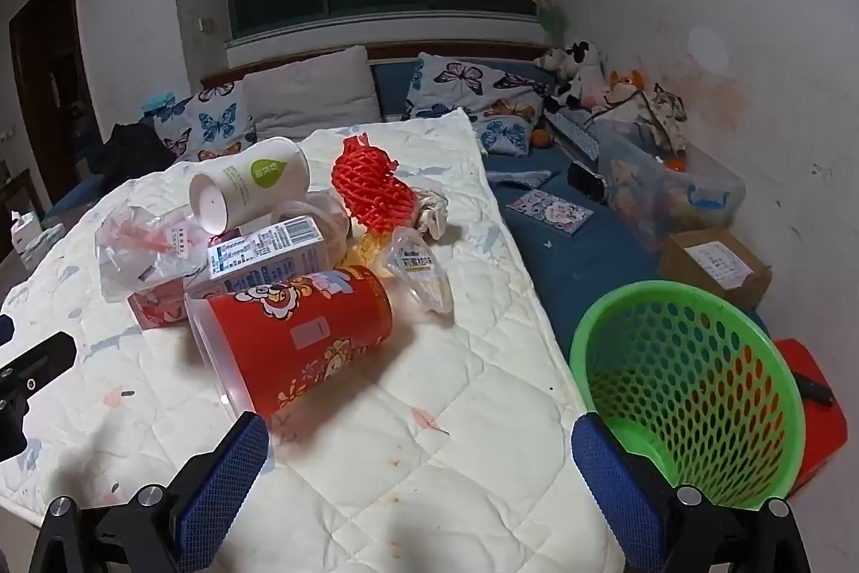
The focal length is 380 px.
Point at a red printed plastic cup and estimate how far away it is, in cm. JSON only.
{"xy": [303, 337], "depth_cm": 19.0}
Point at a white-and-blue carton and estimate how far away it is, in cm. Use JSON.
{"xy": [266, 261], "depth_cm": 23.8}
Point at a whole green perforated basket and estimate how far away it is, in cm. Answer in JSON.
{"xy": [691, 392], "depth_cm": 37.7}
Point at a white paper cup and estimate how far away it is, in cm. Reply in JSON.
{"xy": [251, 186], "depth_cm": 24.6}
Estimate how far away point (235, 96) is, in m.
1.385
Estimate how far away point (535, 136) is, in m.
1.422
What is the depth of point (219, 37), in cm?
166.6
